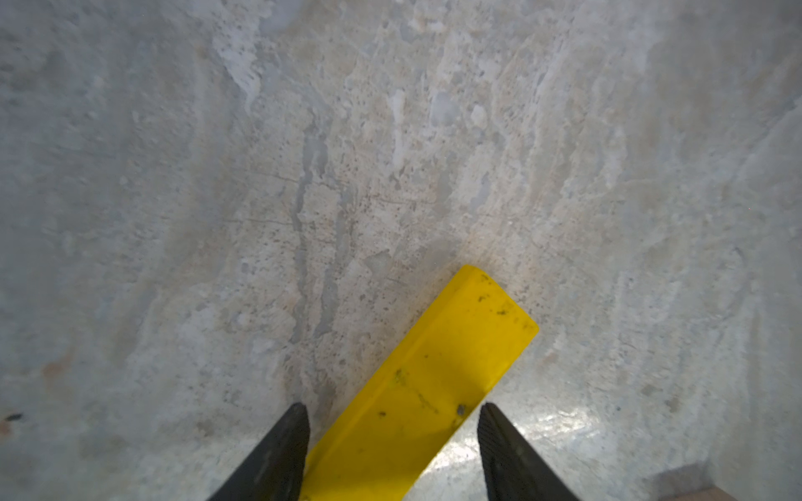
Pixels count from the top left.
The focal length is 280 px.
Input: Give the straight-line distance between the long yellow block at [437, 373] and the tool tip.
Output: 0.022 m.
